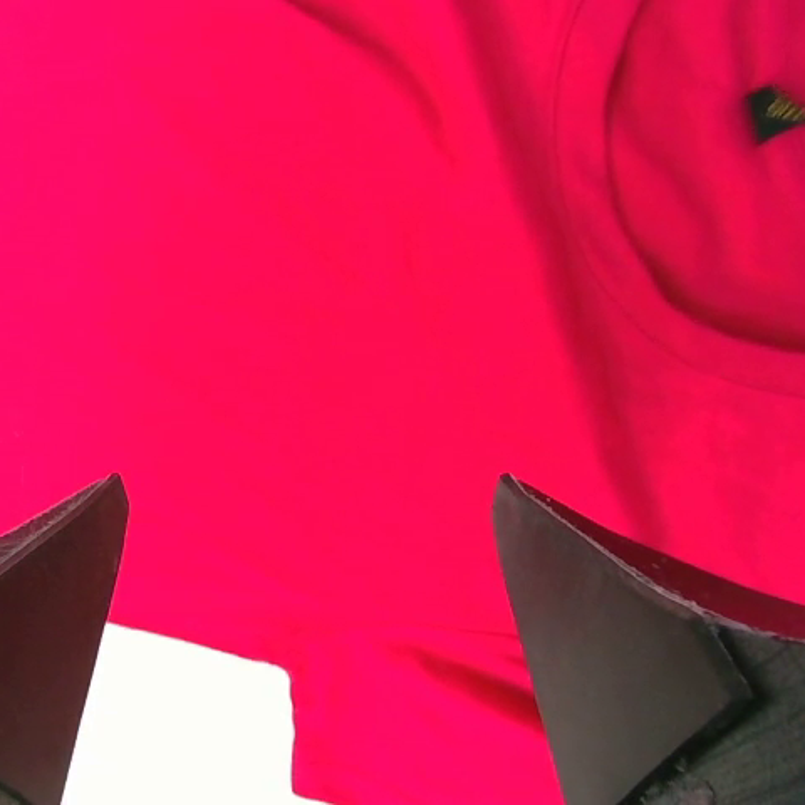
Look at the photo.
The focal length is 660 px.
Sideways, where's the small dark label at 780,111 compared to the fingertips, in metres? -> 0.15 metres to the right
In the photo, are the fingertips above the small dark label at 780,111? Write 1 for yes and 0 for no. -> 0
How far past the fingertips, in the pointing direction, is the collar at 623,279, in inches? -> around 4 inches
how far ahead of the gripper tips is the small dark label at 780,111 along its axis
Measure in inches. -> around 5 inches
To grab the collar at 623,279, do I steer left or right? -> right
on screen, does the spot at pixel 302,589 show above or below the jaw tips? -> below
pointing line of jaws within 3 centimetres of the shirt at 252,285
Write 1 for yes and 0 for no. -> 0
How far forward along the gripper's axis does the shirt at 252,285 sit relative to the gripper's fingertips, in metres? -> around 0.16 metres
